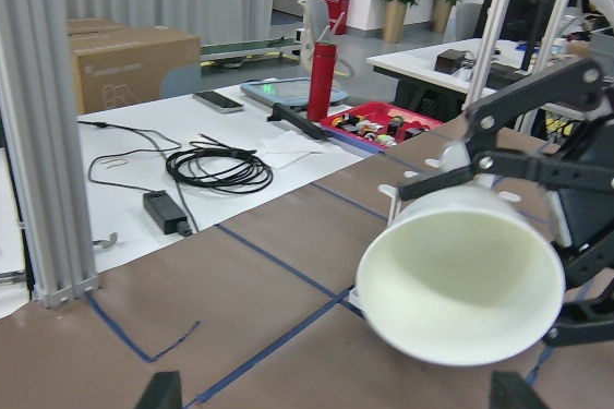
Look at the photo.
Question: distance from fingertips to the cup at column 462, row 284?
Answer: 17.0 cm.

